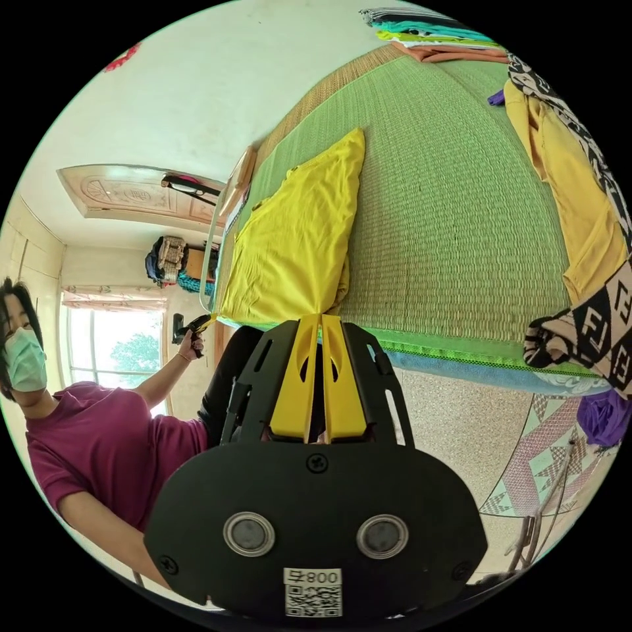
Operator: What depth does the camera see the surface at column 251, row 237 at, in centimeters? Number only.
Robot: 60.3
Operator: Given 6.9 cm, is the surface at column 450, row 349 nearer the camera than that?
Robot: no
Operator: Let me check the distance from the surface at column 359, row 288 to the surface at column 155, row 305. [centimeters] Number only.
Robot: 323.8
